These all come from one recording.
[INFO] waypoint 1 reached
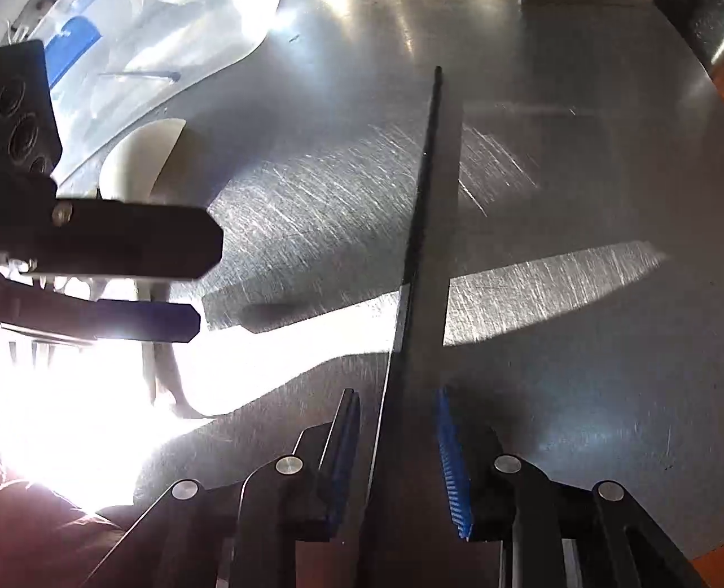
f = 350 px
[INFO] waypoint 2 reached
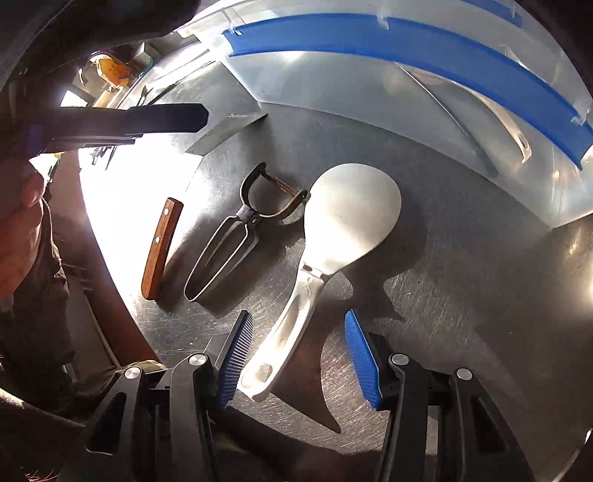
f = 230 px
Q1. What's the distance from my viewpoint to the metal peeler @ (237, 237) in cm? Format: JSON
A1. {"result_cm": 23.0}

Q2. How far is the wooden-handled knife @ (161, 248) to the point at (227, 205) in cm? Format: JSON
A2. {"result_cm": 9.4}

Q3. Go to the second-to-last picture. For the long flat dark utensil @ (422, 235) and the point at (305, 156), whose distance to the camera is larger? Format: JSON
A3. {"result": "point at (305, 156)"}

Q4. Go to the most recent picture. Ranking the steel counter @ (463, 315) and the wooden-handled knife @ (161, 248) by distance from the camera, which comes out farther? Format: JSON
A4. {"result": "wooden-handled knife"}

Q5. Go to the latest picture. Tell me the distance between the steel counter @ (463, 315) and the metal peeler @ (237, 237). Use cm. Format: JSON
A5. {"result_cm": 22.7}

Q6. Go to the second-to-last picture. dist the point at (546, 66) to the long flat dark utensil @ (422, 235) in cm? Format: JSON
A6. {"result_cm": 15.4}

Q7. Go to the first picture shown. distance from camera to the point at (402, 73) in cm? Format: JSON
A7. {"result_cm": 19.7}

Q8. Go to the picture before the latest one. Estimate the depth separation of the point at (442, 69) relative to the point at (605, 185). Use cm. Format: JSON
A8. {"result_cm": 4.1}

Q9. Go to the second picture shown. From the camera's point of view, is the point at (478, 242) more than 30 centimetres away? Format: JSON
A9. {"result": false}

